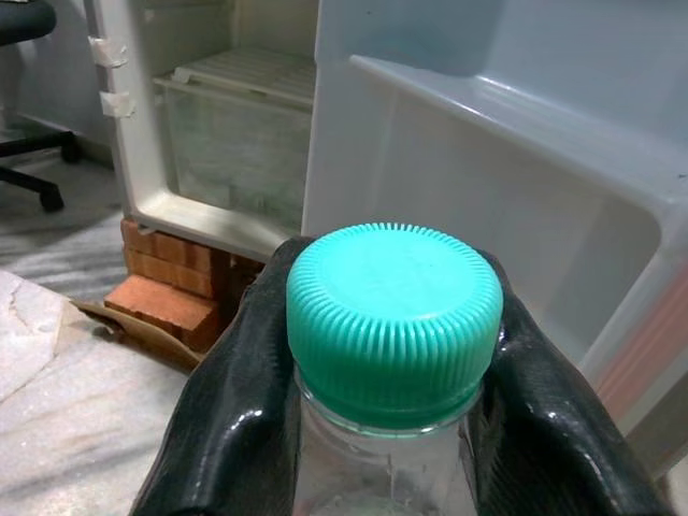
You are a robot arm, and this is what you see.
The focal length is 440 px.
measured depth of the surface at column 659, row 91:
10.4 inches
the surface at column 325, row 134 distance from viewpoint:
18.3 inches
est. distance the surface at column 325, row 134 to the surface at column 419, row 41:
5.2 inches
